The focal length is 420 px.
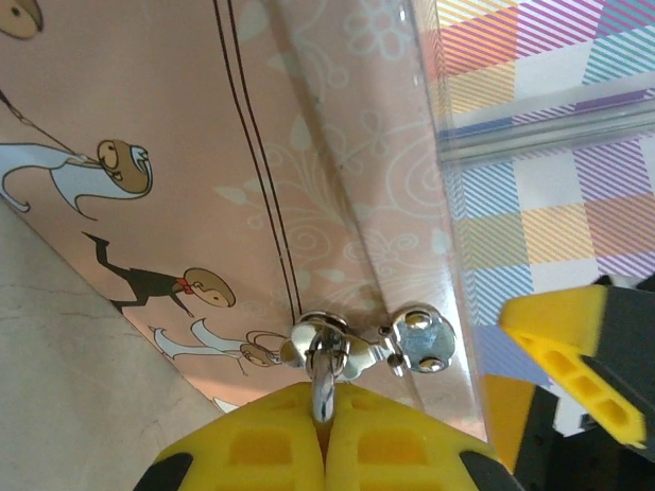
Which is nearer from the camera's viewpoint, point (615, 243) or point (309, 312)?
point (309, 312)

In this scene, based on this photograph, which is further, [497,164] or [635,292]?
[497,164]

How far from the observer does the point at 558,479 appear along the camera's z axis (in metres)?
0.218

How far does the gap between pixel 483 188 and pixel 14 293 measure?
0.708 meters

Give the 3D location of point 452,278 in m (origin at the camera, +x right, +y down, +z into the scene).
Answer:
(0.022, 0.006, 0.072)

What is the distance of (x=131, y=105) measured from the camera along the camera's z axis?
0.200 ft

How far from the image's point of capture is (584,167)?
0.655m

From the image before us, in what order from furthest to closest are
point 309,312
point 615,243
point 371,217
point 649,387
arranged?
point 615,243, point 649,387, point 309,312, point 371,217

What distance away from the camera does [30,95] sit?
64 millimetres

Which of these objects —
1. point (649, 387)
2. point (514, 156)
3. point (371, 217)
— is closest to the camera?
point (371, 217)

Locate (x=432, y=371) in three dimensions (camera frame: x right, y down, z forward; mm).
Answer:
(23, 27, 90)

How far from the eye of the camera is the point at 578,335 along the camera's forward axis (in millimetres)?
156

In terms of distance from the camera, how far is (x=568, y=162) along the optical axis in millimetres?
666

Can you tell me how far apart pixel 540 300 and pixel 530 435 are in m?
0.109

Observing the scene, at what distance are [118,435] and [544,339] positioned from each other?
15.0cm

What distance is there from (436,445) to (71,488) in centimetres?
7.9

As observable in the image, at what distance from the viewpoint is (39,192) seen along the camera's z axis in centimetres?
7.8

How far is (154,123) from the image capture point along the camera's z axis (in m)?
0.062

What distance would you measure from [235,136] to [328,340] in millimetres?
45

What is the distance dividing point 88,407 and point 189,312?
3.2 cm

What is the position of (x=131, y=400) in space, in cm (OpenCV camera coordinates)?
(-5.1, 4.0, 10.5)

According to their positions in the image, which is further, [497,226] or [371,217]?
[497,226]

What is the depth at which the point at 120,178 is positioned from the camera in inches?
2.81
